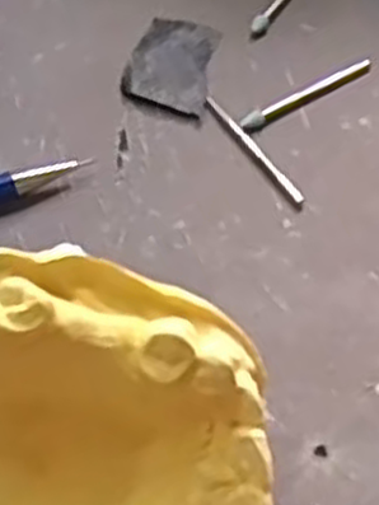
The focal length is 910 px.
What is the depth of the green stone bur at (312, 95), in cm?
24.0
